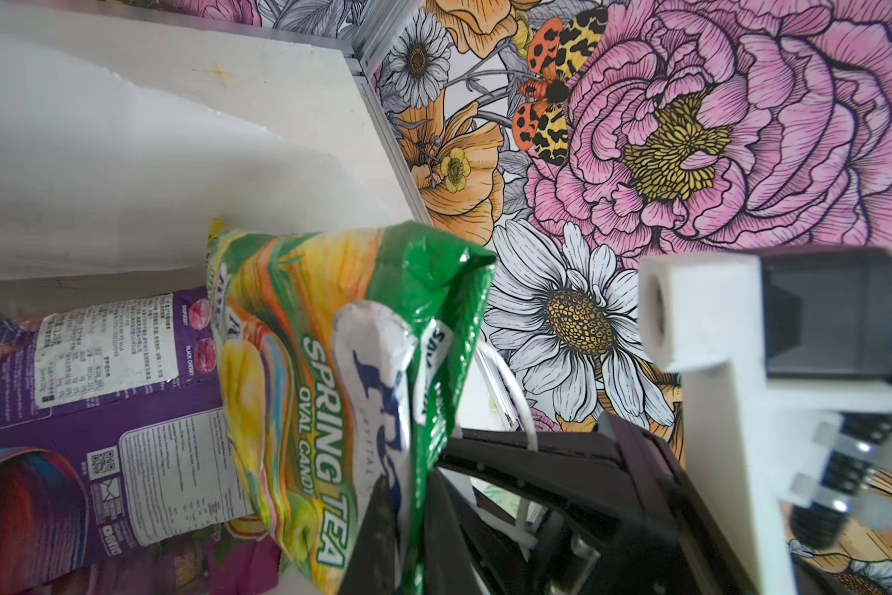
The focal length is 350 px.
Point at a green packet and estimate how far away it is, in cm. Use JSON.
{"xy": [351, 306], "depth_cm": 8.6}
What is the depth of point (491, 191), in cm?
53.4
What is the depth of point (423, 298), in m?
0.079
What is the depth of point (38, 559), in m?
0.159
